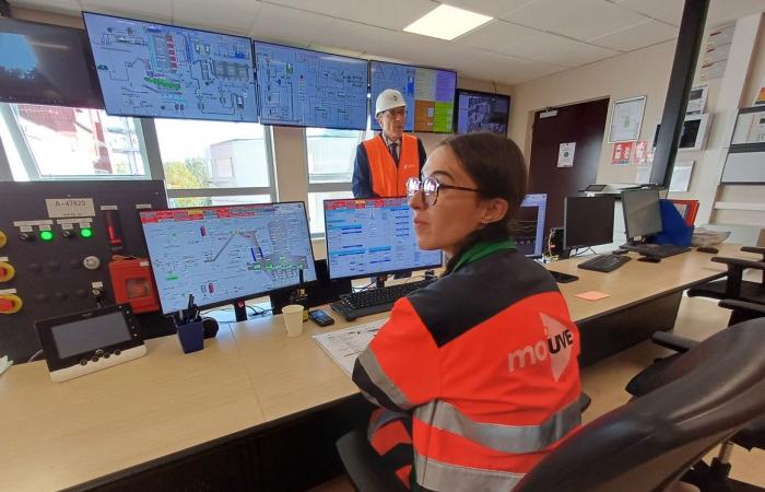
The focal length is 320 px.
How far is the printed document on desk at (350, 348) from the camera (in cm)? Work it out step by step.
Opposite edges: (385, 319), (348, 376)
Actual size ≈ 23.8 cm
Size in the image = sqrt((385 - 348)^2 + (376 - 319)^2) = 68 px
Distance = focal length * actual size / size in the image = 320 * 23.8 / 68 = 112.0 cm
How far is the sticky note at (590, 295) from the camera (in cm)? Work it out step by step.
Opposite edges: (574, 295), (609, 295)
Actual size ≈ 17.4 cm
Size in the image = 609 - 574 = 35 px
Distance = focal length * actual size / size in the image = 320 * 17.4 / 35 = 159.1 cm
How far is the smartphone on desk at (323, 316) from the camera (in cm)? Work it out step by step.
Opposite edges: (310, 310), (331, 325)
Actual size ≈ 10.4 cm
Size in the image = sqrt((331 - 310)^2 + (325 - 310)^2) = 26 px
Distance = focal length * actual size / size in the image = 320 * 10.4 / 26 = 128.0 cm
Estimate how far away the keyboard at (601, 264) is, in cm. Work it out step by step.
Opposite edges: (577, 266), (630, 260)
Actual size ≈ 35.1 cm
Size in the image = sqrt((630 - 577)^2 + (266 - 260)^2) = 53 px
Distance = focal length * actual size / size in the image = 320 * 35.1 / 53 = 211.9 cm
